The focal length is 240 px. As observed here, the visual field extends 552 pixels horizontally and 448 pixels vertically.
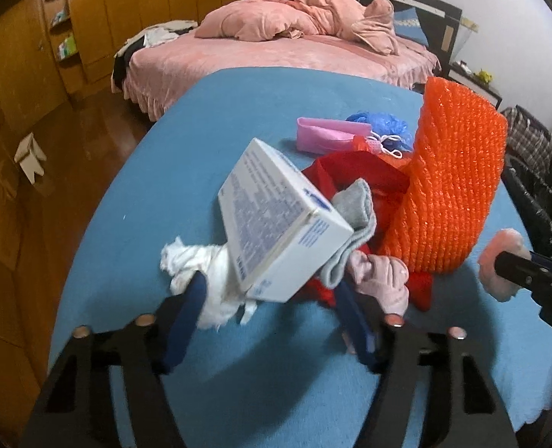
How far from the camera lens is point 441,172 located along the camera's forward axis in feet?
0.381

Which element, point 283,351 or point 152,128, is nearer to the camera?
point 283,351

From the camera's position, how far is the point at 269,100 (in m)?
0.326

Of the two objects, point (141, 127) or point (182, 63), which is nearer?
point (182, 63)

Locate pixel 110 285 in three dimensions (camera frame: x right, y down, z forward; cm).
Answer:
(-13.9, 5.3, 15.6)

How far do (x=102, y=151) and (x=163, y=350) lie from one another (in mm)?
1509

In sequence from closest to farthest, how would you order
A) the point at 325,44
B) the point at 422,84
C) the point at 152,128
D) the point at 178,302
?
the point at 178,302, the point at 152,128, the point at 325,44, the point at 422,84

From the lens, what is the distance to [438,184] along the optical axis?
0.120m

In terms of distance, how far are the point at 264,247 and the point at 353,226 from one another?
48mm

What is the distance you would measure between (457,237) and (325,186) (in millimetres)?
116

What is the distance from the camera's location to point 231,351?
0.447ft

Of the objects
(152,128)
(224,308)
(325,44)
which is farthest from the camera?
(325,44)

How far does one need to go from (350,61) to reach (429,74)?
1.051 meters

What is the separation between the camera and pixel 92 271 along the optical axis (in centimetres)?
16.1

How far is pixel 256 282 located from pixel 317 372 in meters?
0.081

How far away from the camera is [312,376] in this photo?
12.7 centimetres

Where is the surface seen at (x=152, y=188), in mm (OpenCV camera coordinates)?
(-128, -37, 219)

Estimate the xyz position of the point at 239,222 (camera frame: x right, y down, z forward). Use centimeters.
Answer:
(-2.1, -0.1, 13.8)

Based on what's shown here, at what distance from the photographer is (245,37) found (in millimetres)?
763

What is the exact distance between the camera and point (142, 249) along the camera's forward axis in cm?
17.7

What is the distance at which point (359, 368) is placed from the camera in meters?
0.129

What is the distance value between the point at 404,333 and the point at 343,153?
5.89 inches

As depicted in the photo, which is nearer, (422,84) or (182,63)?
(182,63)
